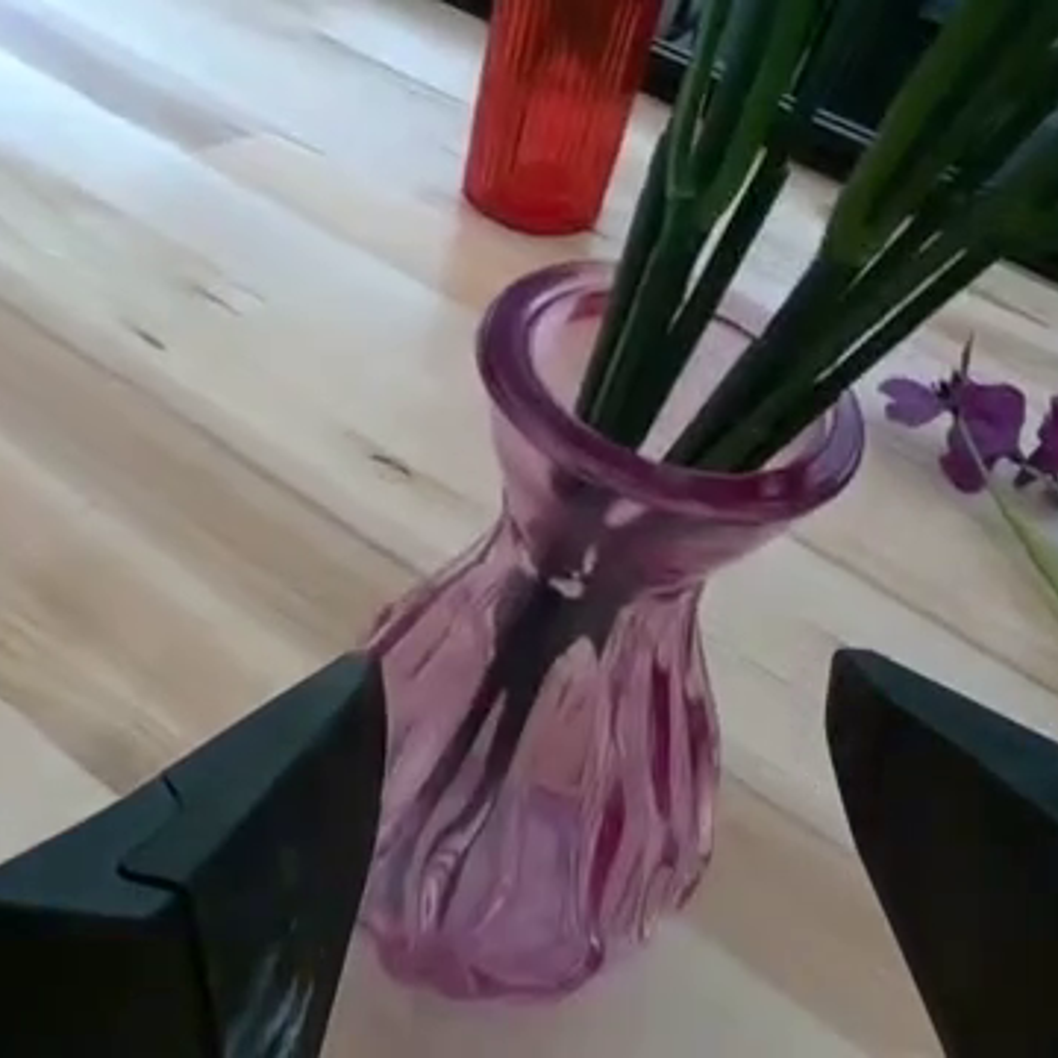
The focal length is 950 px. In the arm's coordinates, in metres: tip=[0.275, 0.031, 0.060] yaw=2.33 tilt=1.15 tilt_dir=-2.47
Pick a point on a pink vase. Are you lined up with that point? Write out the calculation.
Pink vase: at (551, 774)
Going straight down, the gripper lands at: (616, 695)
Error right in the picture ~ -0.004 m
Error up in the picture ~ -0.002 m
Picture right, in the arm's axes = (cos(yaw), sin(yaw)) = (cos(2.33), sin(2.33)) = (-0.688, 0.725)
Picture up, in the arm's axes = (-sin(yaw), cos(yaw)) = (-0.725, -0.688)
Move = error right * picture right + error up * picture up = -0.004 * (-0.688, 0.725) + (-0.002) * (-0.725, -0.688) = (0.004, -0.002) m
Goal = tip + move = (0.275, 0.031) + (0.004, -0.002) = (0.279, 0.029) m
Length of the move = sqrt(0.004**2 + (-0.002)**2) = 0.004 m
Lined up (within 0.02 m)? 0.004 < 0.02, so yes
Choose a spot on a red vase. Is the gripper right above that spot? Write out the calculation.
Red vase: at (530, 101)
Going straight down, the gripper lands at: (616, 695)
Error right in the picture ~ -0.005 m
Error up in the picture ~ 0.255 m
Picture right, in the arm's axes = (cos(yaw), sin(yaw)) = (cos(2.33), sin(2.33)) = (-0.688, 0.725)
Picture up, in the arm's axes = (-sin(yaw), cos(yaw)) = (-0.725, -0.688)
Move = error right * picture right + error up * picture up = -0.005 * (-0.688, 0.725) + 0.255 * (-0.725, -0.688) = (-0.181, -0.179) m
Goal = tip + move = (0.275, 0.031) + (-0.181, -0.179) = (0.094, -0.148) m
Length of the move = sqrt((-0.181)**2 + (-0.179)**2) = 0.255 m
Lined up (within 0.02 m)? 0.255 >= 0.02, so no
